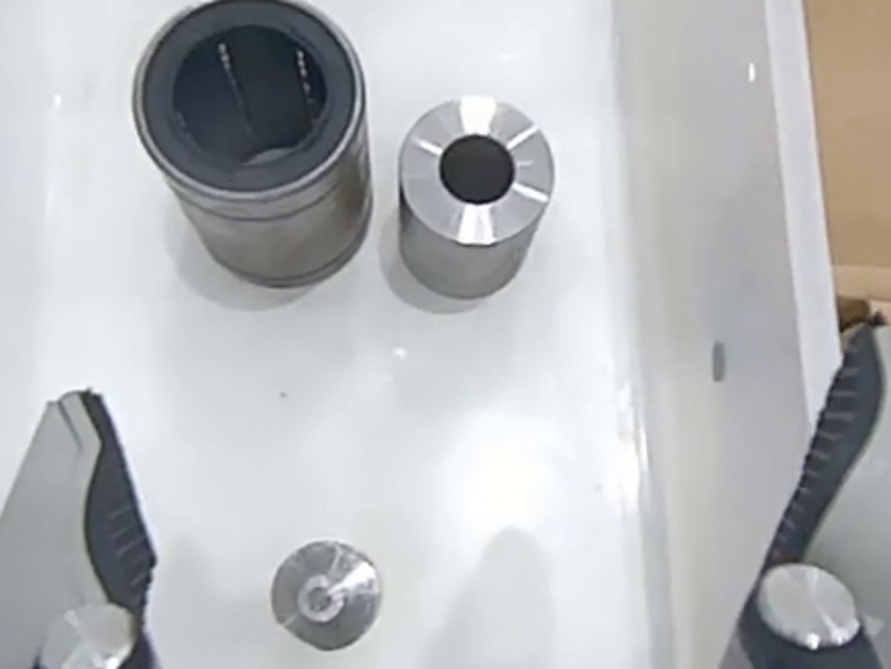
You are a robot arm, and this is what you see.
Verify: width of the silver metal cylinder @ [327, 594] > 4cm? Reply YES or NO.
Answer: NO
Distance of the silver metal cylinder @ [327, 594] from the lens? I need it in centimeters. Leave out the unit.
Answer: 22.8
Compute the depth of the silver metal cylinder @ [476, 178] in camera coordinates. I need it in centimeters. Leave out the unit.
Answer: 24.7
